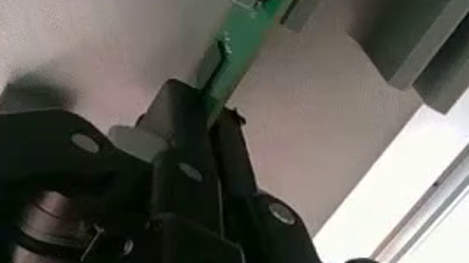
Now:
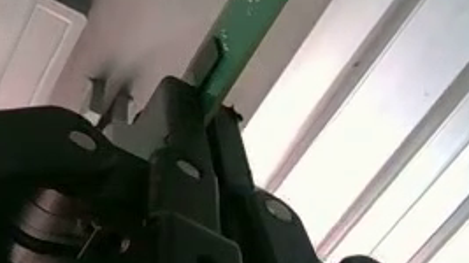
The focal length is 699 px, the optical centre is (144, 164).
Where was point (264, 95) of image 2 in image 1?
[311, 234]
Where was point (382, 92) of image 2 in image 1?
out of view
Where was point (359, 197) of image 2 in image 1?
out of view
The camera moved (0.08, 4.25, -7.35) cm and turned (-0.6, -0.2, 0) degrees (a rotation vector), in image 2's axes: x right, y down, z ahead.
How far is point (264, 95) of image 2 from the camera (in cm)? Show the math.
Match in image 1: (311, 234)
Lens distortion: small
With the camera's turn undone = (311, 234) rotated by (0.6, 0.2, 0) degrees = (313, 227)
Disparity in y = 227 - 95 = 132 px
Pixels from centre = 227 - 164 = 63 px
Depth = (focal length × move down - pixels from centre × move ahead) / disparity = (699 × 4.25 - 63 × (-7.35)) / 132 = (2970.75 - (-463.05)) / 132 = 3433.8 / 132 = 26.0 cm
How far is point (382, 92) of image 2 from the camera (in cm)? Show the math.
Match in image 1: out of view, so can't triangulate
Depth by eye ≈ 26.4 cm
